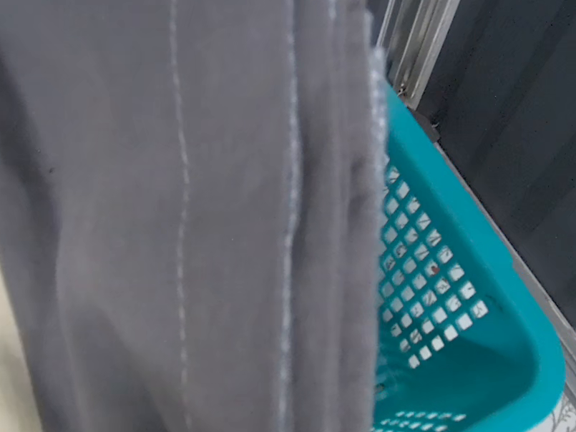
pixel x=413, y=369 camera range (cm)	29.6
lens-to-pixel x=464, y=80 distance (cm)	42.1
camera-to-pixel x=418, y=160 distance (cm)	26.4
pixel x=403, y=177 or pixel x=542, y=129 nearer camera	pixel x=403, y=177
